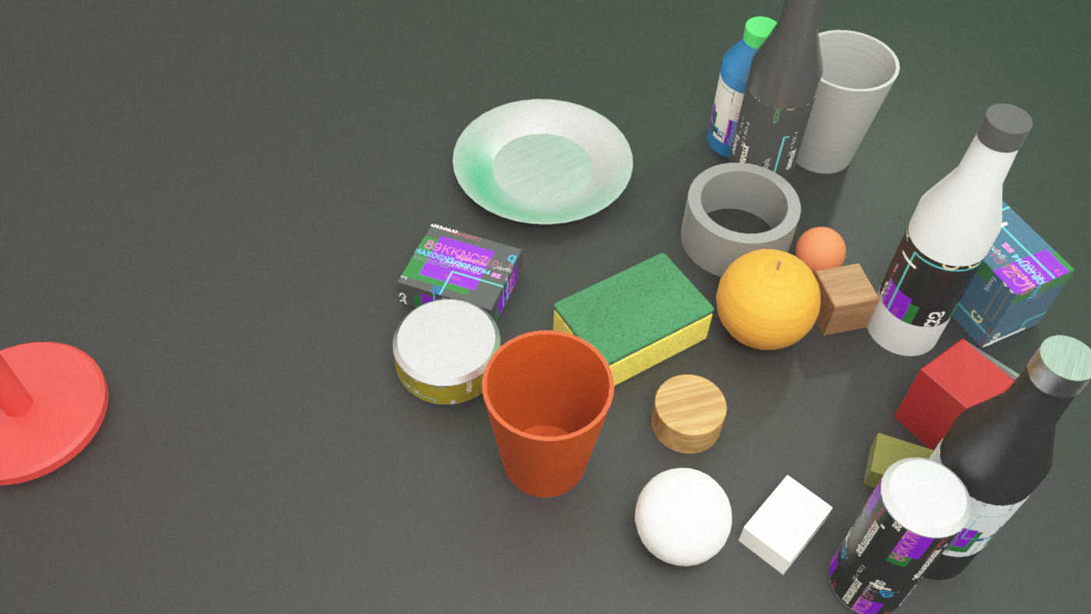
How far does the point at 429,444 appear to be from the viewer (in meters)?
0.751

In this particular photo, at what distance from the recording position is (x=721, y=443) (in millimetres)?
757

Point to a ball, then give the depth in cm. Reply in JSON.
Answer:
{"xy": [683, 516], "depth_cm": 65.0}

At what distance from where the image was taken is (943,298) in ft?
2.470

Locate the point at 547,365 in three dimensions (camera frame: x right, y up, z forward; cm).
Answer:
(0.1, -4.3, 71.1)

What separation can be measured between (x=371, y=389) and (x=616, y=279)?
0.218 meters

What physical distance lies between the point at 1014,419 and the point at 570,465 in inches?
11.12

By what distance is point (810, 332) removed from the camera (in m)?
0.826

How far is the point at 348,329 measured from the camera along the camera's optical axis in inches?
32.16

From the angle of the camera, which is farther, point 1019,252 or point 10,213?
point 10,213

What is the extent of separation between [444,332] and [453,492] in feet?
0.417

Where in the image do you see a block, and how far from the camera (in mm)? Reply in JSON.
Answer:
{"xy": [949, 391], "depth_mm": 710}

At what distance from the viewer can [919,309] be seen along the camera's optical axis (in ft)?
2.517

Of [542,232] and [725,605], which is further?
[542,232]

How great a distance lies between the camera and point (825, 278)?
2.660ft

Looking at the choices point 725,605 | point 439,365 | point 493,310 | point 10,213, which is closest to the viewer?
point 725,605

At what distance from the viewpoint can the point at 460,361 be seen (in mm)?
757

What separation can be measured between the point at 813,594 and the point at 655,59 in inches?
23.42

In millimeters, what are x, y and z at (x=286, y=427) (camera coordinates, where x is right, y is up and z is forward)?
(-201, -93, 758)
